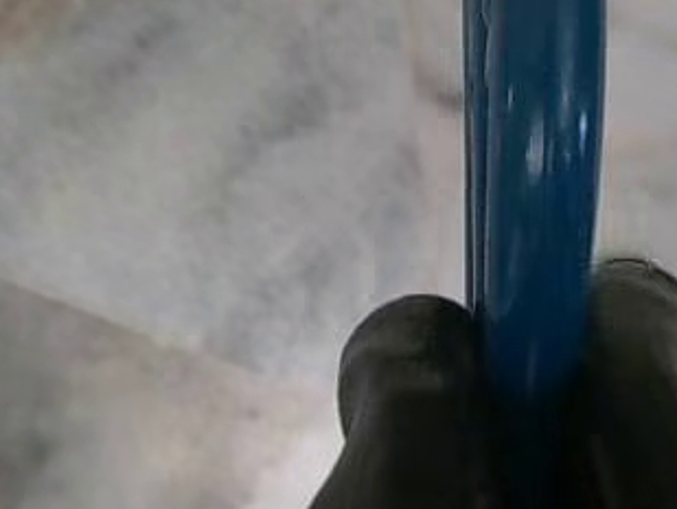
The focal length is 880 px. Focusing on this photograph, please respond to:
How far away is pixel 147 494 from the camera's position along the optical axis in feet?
2.216

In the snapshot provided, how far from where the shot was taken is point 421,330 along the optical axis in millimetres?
79

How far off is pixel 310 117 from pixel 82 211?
18.2 cm

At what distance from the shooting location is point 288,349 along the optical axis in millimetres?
651

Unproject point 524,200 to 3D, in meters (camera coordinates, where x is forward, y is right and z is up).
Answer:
(0.070, 0.015, 0.004)

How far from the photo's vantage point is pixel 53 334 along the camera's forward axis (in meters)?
0.680

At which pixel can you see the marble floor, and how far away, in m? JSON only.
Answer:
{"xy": [64, 119], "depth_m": 0.669}

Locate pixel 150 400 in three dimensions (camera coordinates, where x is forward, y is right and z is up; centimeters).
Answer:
(67.0, -13.6, -10.9)

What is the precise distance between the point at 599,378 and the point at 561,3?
0.098 ft

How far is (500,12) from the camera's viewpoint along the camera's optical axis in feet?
0.232

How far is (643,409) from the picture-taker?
2.57 inches

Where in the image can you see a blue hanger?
(537, 53)

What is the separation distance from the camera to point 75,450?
68.3 centimetres

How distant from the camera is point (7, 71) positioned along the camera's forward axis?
0.675 m

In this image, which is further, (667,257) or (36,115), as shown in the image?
(36,115)

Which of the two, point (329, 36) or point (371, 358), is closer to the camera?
point (371, 358)

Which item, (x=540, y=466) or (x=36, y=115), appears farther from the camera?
(x=36, y=115)

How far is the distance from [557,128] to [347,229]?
56.8cm

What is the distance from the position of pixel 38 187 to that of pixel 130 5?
148 millimetres
